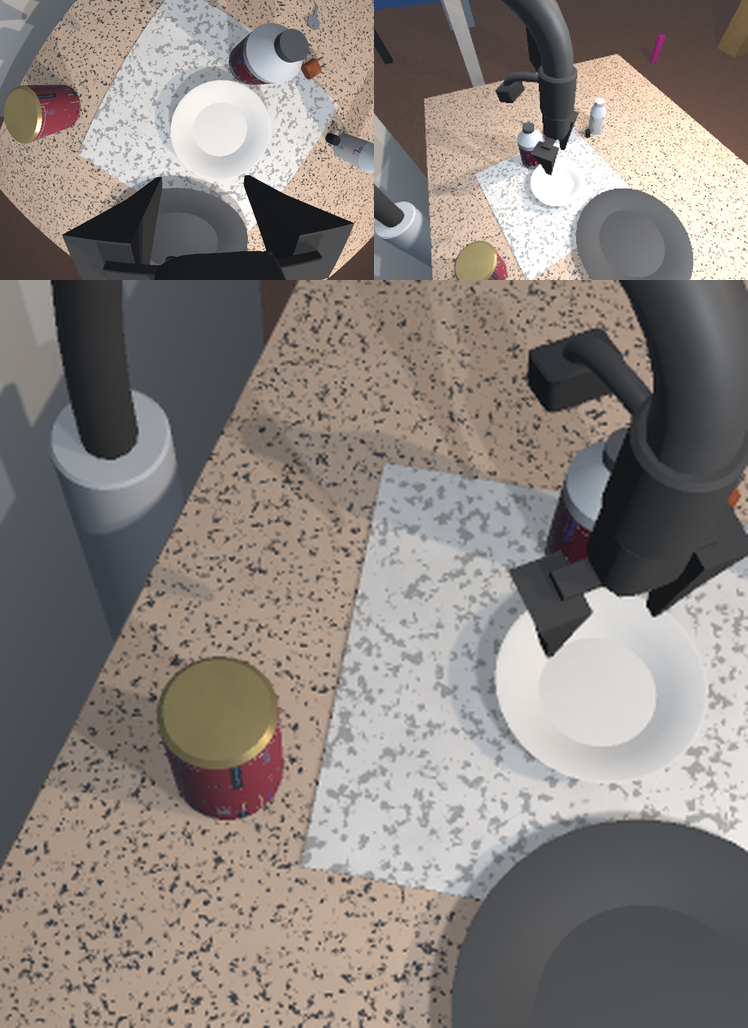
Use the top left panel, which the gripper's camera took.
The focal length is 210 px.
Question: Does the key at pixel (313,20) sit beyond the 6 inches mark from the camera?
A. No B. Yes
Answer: B

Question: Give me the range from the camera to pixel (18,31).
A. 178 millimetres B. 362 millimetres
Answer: B

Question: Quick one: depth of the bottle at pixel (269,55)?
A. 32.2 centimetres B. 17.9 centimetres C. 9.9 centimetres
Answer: B

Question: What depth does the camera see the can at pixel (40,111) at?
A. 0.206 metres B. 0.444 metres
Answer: A

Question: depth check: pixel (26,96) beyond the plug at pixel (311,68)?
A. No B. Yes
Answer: A

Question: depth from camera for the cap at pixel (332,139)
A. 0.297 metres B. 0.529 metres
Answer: A

